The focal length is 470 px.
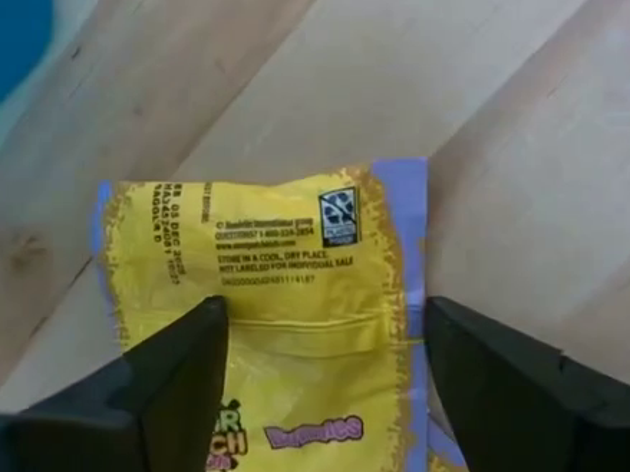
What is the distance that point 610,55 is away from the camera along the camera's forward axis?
0.100m

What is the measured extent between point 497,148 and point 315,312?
56mm

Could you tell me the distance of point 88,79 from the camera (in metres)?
0.117

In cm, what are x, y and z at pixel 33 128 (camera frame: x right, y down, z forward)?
(-7.7, -2.9, 12.1)

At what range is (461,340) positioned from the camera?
3.50 inches

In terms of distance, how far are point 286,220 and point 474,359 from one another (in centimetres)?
4.9

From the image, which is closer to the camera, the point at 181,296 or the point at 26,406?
the point at 181,296

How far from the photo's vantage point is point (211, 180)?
11.7 centimetres

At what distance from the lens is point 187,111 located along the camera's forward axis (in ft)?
0.376

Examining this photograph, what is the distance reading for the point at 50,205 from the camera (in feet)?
0.409

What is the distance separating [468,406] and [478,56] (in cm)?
7.3

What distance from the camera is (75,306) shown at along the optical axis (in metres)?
0.129

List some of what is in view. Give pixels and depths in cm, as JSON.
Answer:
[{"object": "packet", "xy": [269, 330], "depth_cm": 11.6}]

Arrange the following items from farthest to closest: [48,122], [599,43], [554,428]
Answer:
[48,122]
[599,43]
[554,428]

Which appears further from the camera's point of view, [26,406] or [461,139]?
[26,406]

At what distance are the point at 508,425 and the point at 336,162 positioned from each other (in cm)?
6.5

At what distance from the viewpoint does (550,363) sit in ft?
0.243

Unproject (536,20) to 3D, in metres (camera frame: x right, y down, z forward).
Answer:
(0.047, -0.046, 0.101)
